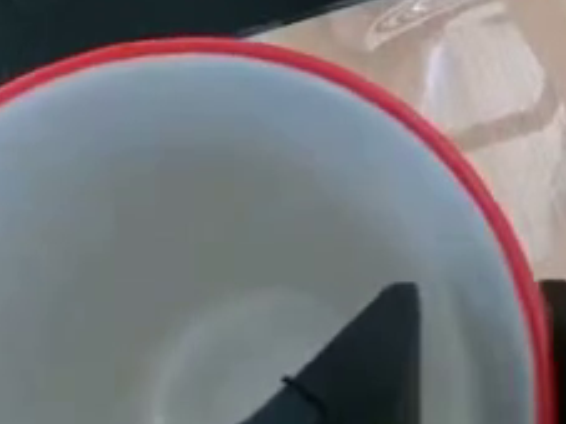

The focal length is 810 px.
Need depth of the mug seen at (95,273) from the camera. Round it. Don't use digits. Twelve centimetres
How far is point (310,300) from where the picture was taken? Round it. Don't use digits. Thirteen centimetres
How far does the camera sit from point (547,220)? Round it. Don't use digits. Twenty centimetres
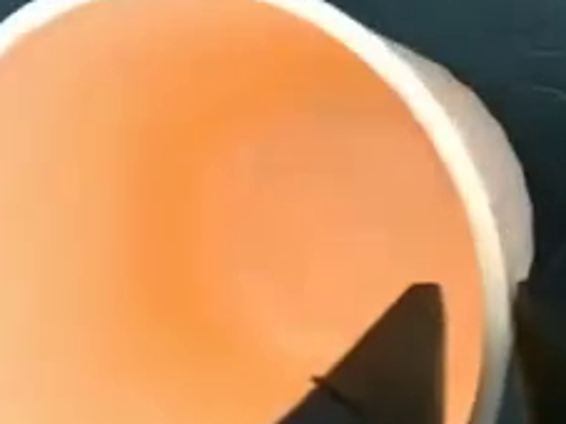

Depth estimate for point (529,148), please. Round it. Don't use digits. Seventeen centimetres
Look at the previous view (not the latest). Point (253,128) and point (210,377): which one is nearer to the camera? Point (253,128)
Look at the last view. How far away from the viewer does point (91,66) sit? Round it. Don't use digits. Twelve centimetres
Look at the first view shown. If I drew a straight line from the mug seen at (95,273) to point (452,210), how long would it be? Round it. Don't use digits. Five centimetres
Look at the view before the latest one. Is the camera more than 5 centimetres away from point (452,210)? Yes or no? Yes
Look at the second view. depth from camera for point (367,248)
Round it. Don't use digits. Sixteen centimetres
